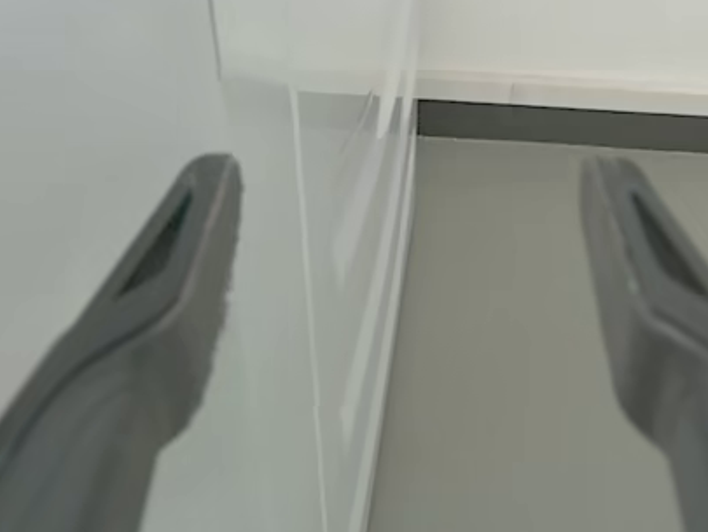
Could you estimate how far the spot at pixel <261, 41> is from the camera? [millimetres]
183 mm.
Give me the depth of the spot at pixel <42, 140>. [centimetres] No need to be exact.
17 cm.
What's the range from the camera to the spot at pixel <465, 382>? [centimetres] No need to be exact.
65 cm.
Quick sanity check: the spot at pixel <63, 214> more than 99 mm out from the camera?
Yep.
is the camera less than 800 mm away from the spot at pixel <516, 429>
Yep.
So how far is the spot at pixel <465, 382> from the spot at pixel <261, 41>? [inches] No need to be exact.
20 in.
